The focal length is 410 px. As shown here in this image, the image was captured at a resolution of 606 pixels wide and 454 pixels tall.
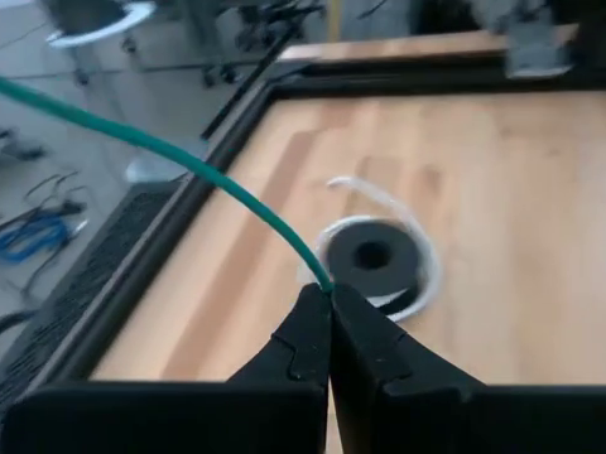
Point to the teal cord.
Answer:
[138, 143]

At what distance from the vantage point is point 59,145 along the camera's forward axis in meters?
2.273

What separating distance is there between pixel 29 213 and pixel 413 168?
195.4 centimetres

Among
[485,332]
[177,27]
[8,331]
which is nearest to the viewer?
[485,332]

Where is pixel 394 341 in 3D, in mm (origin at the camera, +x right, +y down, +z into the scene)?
(16, 20, 71)

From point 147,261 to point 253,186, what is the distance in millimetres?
129

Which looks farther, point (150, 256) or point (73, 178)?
point (73, 178)

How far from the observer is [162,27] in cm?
357.7

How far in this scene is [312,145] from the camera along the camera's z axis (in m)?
0.442

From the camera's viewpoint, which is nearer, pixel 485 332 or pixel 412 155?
pixel 485 332

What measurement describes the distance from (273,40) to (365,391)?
9.964ft

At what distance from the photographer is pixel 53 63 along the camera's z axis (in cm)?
317.6

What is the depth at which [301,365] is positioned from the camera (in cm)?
6.2

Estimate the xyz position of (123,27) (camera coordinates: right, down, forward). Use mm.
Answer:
(-637, -708, 1426)

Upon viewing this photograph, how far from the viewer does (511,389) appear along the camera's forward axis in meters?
0.035

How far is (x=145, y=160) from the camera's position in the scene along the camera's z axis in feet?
6.319

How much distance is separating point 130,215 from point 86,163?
1.605 m

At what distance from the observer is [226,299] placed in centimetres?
31.1
